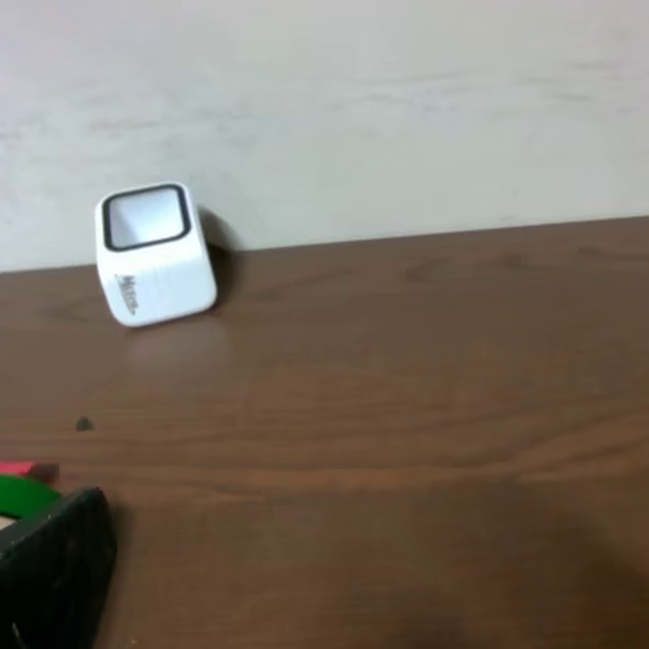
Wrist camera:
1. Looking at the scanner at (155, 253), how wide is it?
8.6 centimetres
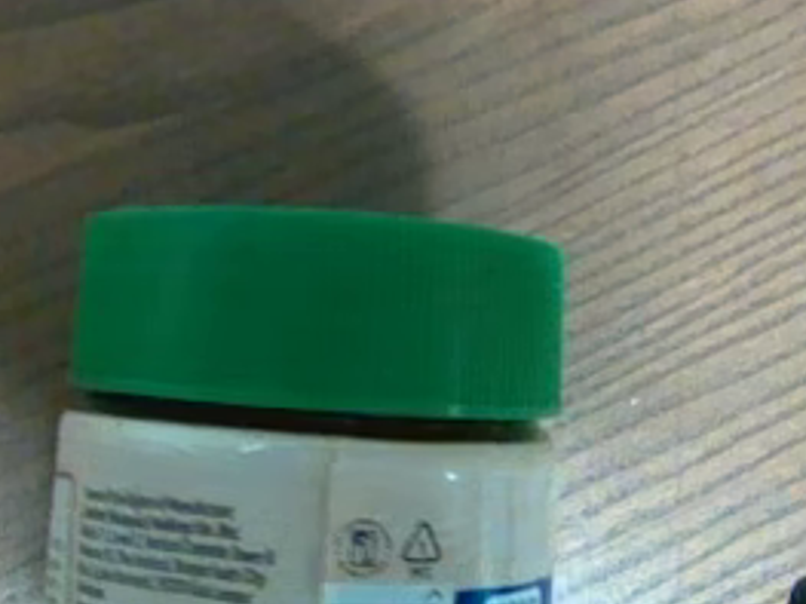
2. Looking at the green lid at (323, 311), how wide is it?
2.2 centimetres
